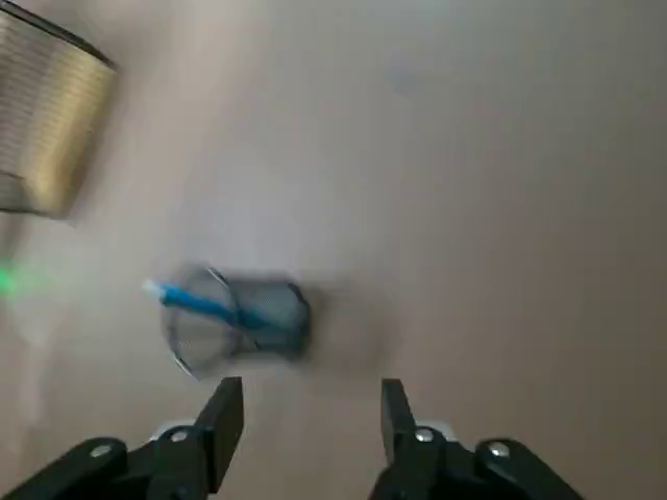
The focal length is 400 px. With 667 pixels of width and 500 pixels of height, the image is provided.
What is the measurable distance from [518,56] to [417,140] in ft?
0.322

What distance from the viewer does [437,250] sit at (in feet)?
1.064

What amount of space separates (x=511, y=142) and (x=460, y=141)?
40 millimetres

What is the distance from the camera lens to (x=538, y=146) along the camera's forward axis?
0.297m

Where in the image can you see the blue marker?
(210,303)

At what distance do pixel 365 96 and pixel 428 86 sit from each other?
0.211ft

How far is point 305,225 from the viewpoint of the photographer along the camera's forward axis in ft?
1.319

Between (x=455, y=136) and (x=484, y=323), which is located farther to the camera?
(x=455, y=136)

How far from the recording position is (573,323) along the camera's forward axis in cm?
26.1

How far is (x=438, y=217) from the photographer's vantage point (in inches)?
12.98

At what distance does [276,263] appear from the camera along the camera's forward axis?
41.5 centimetres

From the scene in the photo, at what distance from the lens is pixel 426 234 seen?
0.331m

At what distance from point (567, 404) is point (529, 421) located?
26 millimetres

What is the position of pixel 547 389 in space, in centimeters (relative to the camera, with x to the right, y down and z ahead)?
(14.0, 9.0, 26.3)

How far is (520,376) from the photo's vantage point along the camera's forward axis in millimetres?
274

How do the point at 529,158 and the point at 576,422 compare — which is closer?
the point at 576,422

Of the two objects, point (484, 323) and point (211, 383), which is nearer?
point (484, 323)

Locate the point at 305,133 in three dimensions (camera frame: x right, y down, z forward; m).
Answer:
(-0.030, -0.124, 0.422)
